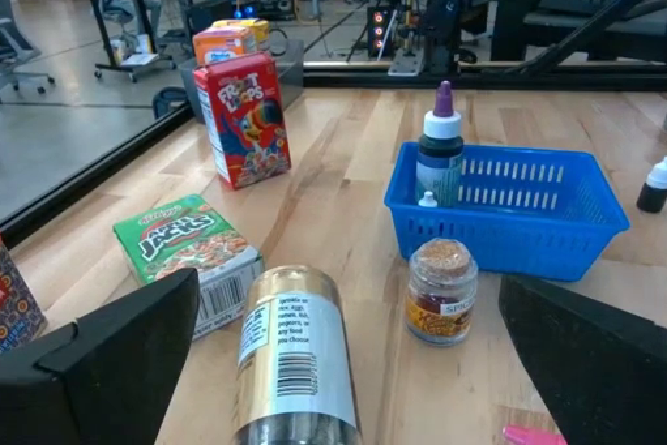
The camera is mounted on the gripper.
If the bottle at (440, 152) gets towed away from the middle of the image, which side goes first, left or right?
right

Which way does the green carton at (186, 242) travel if it's shoved inward, toward the photo's middle, right or left?
right

